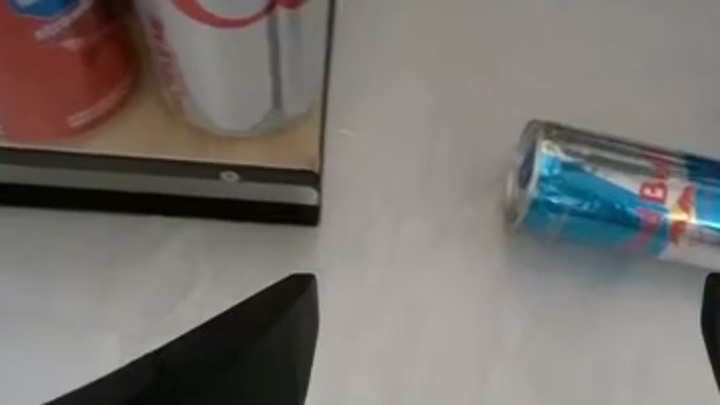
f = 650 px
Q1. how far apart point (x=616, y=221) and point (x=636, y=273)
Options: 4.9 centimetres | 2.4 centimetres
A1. 4.9 centimetres

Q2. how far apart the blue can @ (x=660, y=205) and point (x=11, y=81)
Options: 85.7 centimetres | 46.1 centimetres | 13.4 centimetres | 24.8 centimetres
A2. 24.8 centimetres

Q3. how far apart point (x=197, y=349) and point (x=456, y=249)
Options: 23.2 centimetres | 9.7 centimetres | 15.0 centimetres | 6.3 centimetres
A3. 23.2 centimetres

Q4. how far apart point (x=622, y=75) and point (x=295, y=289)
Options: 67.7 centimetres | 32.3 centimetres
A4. 32.3 centimetres

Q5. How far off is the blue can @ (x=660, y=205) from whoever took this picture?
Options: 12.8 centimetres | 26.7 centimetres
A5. 26.7 centimetres

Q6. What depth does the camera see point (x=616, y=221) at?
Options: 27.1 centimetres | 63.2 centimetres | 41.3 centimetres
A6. 27.1 centimetres

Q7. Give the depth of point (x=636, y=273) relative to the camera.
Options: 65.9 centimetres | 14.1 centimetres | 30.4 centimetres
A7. 30.4 centimetres

